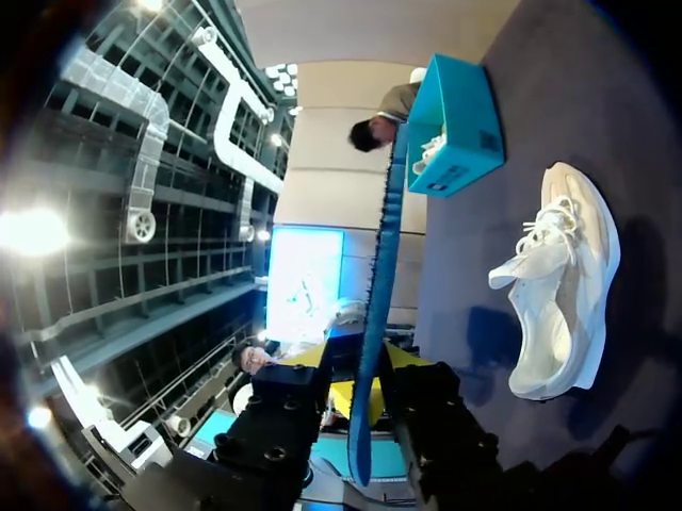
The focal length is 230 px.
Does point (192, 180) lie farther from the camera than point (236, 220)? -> no
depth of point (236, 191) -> 5.96 m
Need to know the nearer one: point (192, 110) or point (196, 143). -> point (192, 110)
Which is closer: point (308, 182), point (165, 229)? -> point (308, 182)
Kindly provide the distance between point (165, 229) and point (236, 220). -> 2.41 m
